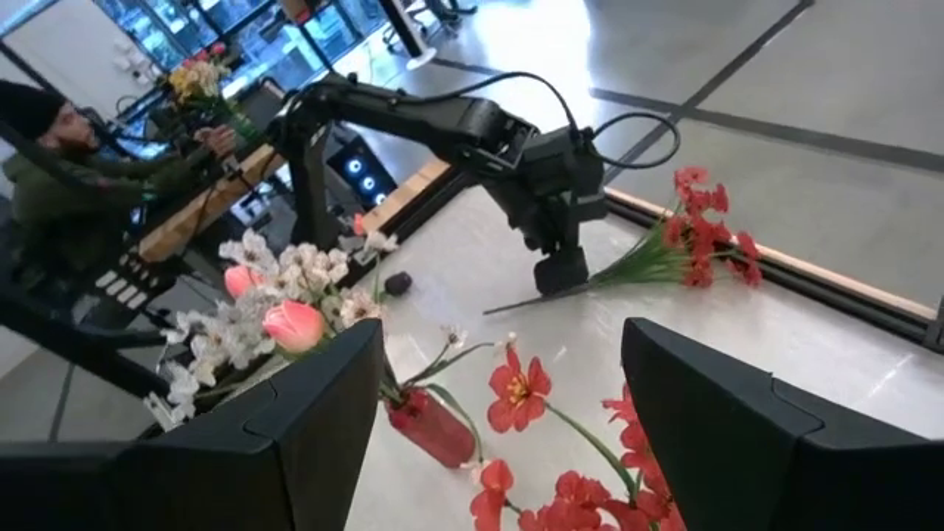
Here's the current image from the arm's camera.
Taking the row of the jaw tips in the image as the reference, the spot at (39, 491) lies below it.
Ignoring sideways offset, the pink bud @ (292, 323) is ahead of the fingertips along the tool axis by 20.3 centimeters.
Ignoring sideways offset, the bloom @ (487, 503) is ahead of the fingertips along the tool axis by 9.5 centimeters.
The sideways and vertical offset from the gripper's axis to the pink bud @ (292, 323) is 13.4 centimeters to the left and 10.1 centimeters down.
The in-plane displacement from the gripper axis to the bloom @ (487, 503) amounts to 0.1 centimeters to the left and 15.0 centimeters down.
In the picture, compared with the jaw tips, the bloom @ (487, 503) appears lower.
